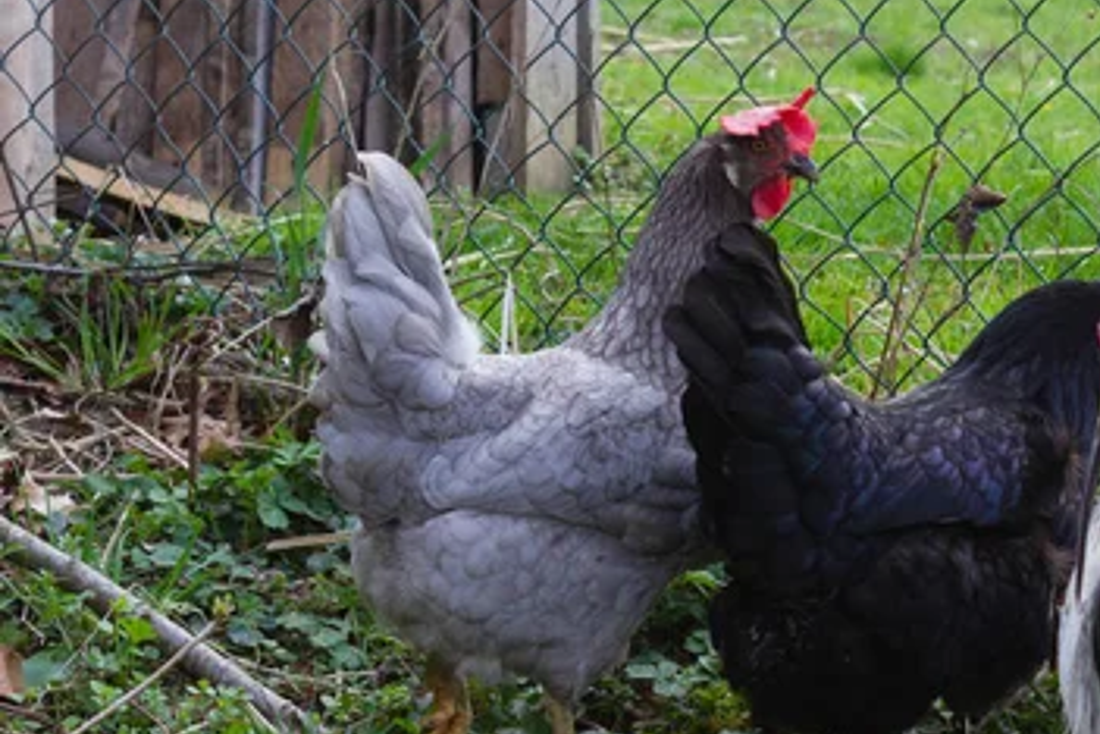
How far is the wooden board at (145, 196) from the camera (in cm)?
541.0
